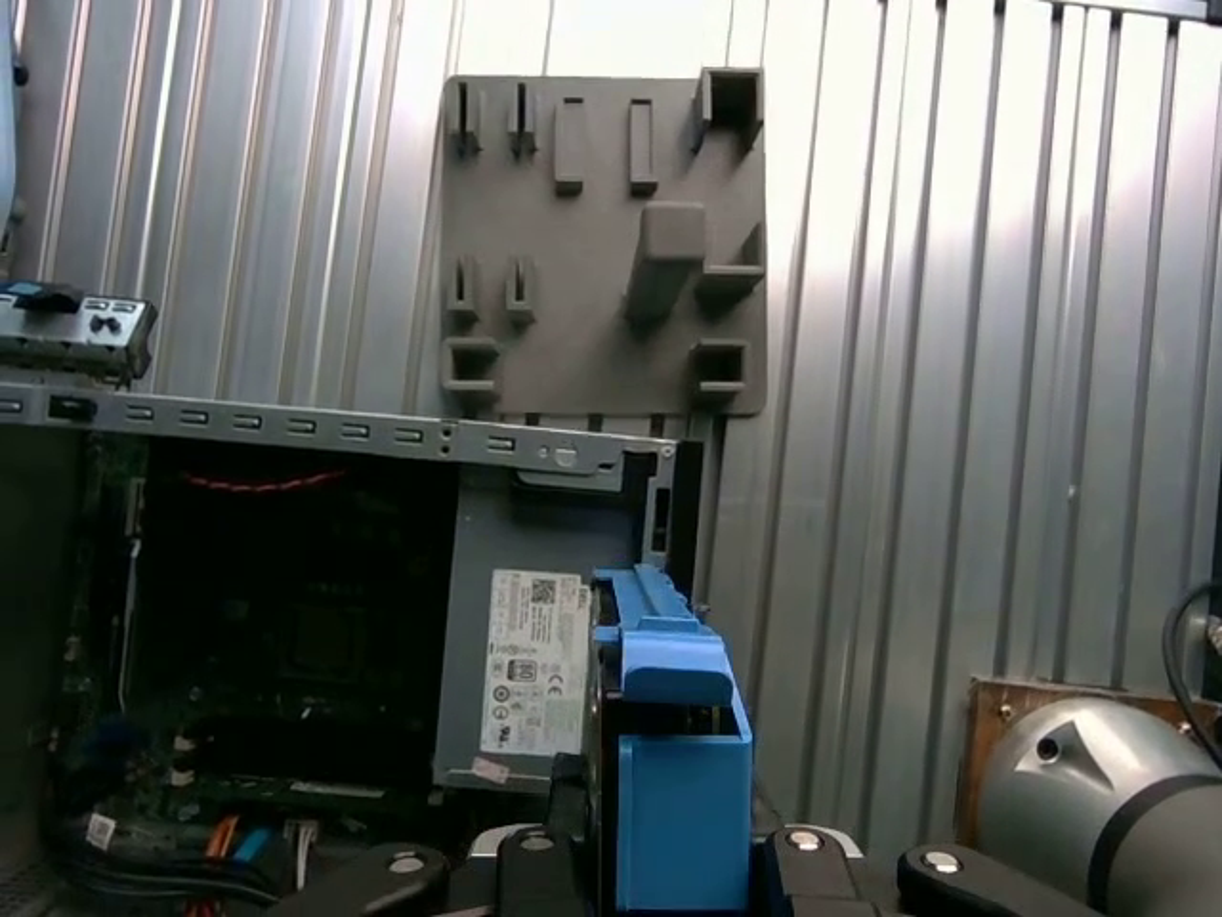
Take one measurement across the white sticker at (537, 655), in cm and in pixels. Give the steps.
Actual size ~ 7.6 cm
Edges: (530, 753), (543, 574)
Size in pixels = sqrt((543 - 530)**2 + (753 - 574)**2) = 179 px
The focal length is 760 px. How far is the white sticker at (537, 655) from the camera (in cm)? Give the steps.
Depth = focal length * actual size / size in pixels = 760 * 7.6 / 179 = 32.3 cm
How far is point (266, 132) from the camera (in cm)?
48.4
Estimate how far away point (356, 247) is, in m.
0.482
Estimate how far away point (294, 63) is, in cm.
48.6
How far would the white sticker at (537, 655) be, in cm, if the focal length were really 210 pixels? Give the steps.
Depth = focal length * actual size / size in pixels = 210 * 7.6 / 179 = 8.9 cm
